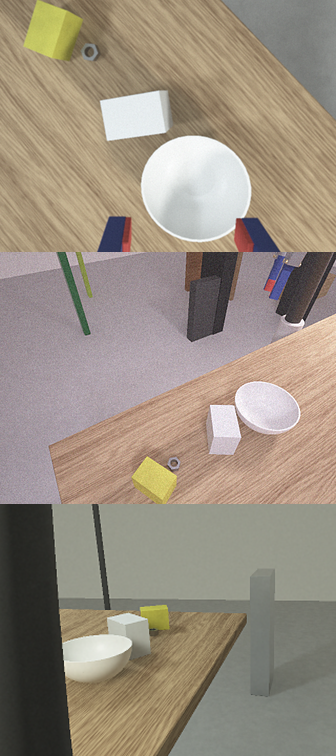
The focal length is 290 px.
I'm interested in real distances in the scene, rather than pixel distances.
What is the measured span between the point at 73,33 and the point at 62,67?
6.2 centimetres

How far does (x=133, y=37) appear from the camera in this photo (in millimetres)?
450

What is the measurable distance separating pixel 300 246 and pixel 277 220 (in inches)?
2.01

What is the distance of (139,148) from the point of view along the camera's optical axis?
1.546ft

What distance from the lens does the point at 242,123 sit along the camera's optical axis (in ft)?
1.452

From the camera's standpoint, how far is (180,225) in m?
0.439

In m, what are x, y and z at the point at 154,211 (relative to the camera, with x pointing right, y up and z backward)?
(-0.020, -0.125, -0.429)

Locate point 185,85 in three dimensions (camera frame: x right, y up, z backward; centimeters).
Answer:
(2.6, 6.2, -44.8)

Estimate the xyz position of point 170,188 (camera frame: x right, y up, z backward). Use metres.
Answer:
(0.003, -0.099, -0.463)

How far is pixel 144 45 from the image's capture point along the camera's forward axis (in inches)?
17.69

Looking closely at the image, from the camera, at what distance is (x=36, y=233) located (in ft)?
1.706

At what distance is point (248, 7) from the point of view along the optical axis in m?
1.274

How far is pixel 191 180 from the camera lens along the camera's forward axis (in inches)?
18.15

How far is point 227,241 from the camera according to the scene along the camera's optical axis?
0.469 m
